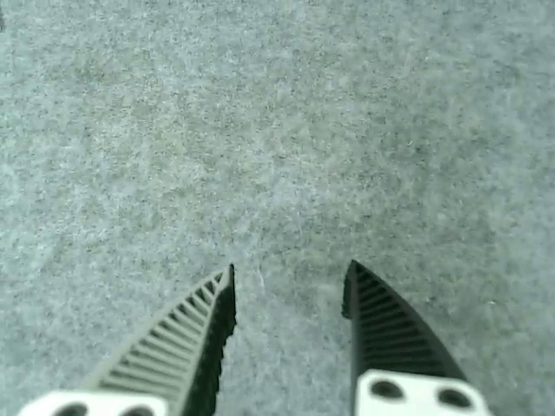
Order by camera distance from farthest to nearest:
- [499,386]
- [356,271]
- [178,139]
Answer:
[178,139], [499,386], [356,271]

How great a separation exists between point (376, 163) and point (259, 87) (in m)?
0.074

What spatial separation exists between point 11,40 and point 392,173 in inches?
8.79

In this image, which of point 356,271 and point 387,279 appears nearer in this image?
point 356,271

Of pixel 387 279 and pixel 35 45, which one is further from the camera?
pixel 35 45

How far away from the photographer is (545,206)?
0.618ft

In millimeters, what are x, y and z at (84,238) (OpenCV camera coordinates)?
(-92, 15, 189)

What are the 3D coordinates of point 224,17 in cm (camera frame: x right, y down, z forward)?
(-2.9, -10.7, 22.1)

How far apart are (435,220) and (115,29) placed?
0.657ft

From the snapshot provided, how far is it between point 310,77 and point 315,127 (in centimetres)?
3.0

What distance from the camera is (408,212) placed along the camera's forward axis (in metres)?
0.189

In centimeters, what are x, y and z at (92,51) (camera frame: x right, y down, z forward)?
(-10.2, -8.7, 21.7)

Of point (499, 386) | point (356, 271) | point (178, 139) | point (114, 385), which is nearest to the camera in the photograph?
point (114, 385)

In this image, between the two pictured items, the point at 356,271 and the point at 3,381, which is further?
the point at 3,381

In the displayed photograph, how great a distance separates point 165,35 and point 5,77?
0.296ft

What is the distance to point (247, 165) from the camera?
19.8cm

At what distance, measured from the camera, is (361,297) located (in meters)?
0.111

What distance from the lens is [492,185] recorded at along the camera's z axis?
0.192 metres

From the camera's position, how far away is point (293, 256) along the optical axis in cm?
18.4

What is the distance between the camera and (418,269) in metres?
0.181

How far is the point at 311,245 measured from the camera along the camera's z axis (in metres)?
0.186

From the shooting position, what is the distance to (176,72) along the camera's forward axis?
8.38 inches

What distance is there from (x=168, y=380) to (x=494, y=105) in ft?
0.668
